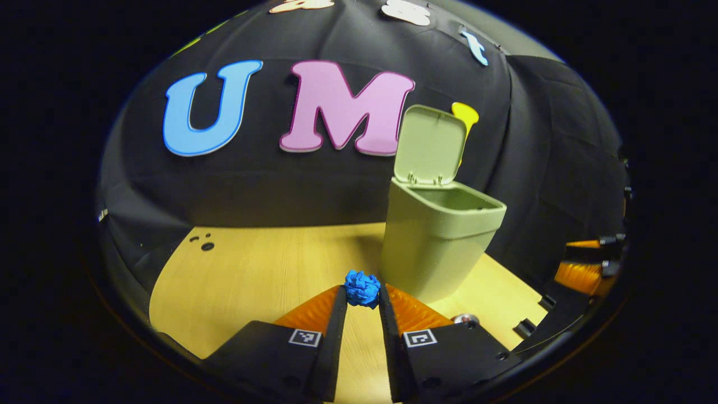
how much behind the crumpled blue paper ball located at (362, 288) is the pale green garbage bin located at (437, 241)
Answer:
Roughly 114 mm
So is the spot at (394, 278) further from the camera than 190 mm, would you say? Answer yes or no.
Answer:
Yes
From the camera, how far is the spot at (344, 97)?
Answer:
Roughly 375 mm
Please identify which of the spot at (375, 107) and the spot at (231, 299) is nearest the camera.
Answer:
The spot at (231, 299)
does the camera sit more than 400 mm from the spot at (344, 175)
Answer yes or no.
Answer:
Yes
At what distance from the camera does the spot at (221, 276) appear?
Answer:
Roughly 334 mm
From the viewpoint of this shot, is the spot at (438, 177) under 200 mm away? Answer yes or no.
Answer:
No
